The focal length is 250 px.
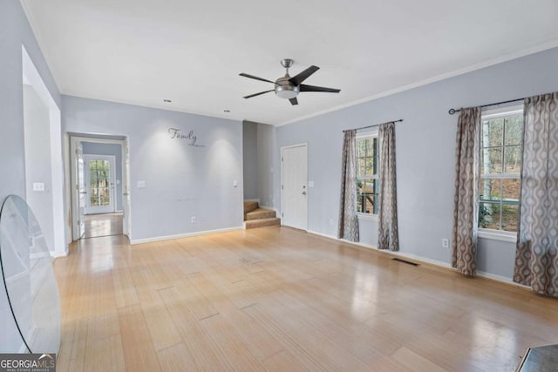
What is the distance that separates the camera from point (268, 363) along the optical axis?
1.79 metres

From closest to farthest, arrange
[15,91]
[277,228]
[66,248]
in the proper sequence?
[15,91]
[66,248]
[277,228]

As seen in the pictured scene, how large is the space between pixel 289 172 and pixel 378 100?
9.24 feet

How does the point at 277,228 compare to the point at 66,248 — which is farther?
the point at 277,228

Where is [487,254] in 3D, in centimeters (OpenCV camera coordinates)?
(265, 87, 322)

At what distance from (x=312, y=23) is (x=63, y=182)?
4420mm

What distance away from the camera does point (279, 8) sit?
214 centimetres

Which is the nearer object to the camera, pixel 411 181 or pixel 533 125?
pixel 533 125

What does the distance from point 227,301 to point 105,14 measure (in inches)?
115

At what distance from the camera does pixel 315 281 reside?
3164 mm

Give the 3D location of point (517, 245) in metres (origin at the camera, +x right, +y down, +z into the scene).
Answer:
(2.74, 0.68, 2.93)

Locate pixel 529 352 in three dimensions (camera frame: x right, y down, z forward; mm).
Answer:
(860, 572, 873)

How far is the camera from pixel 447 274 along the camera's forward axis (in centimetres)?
337

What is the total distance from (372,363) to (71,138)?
237 inches

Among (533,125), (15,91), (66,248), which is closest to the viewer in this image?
(15,91)

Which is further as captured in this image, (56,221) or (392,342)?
(56,221)

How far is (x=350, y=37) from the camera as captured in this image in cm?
259

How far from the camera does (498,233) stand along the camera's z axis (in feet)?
10.3

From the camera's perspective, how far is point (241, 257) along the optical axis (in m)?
4.12

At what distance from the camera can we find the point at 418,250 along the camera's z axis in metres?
3.92

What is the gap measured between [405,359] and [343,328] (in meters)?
0.51

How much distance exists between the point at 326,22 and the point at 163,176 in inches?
166

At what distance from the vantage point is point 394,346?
6.44 ft
